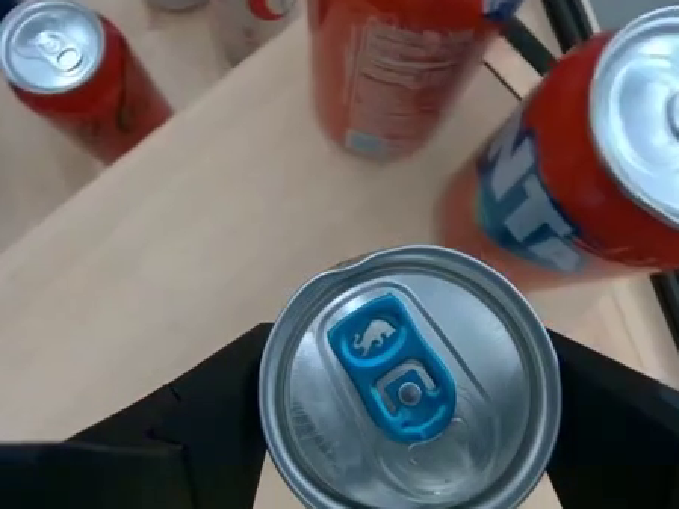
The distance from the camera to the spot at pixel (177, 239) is 22.0cm.
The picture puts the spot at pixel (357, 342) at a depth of 8.7cm.
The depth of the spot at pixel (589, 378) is 7.6cm.
